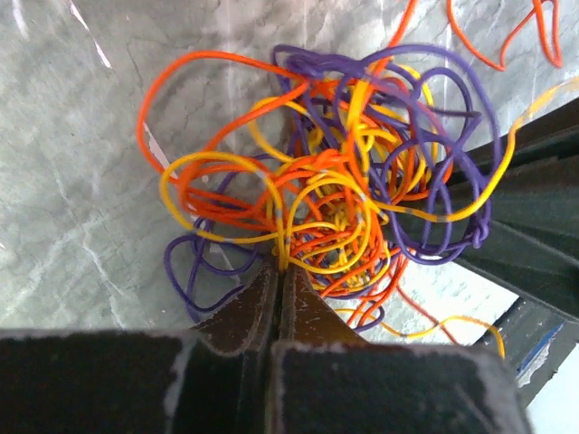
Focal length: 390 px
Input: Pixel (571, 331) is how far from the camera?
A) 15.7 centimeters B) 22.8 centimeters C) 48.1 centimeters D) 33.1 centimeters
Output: D)
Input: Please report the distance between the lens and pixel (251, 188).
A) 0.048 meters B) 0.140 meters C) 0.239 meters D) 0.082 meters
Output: B)
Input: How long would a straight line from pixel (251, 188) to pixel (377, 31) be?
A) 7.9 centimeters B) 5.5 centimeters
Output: A)
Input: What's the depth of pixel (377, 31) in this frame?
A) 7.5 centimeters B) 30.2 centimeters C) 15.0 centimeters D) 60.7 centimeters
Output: C)
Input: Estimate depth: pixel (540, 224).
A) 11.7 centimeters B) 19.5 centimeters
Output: A)
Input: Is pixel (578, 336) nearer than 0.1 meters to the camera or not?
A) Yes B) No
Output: B)
